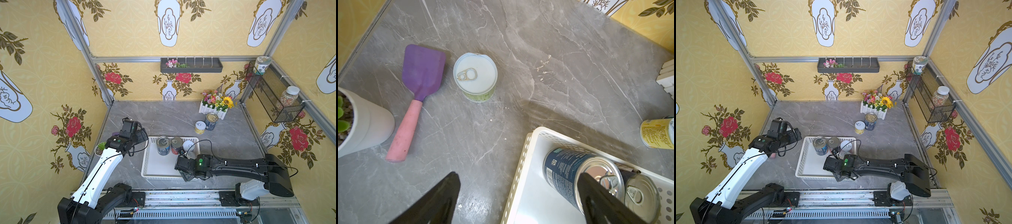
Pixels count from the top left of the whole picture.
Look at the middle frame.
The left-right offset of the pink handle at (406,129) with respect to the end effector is 191 millimetres to the left.
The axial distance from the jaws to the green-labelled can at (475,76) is 162 millimetres.
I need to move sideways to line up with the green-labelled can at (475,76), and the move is 74 millimetres to the left.
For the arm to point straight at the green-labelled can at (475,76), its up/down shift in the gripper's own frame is 34 millimetres up.
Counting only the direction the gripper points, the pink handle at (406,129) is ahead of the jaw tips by 117 millimetres.
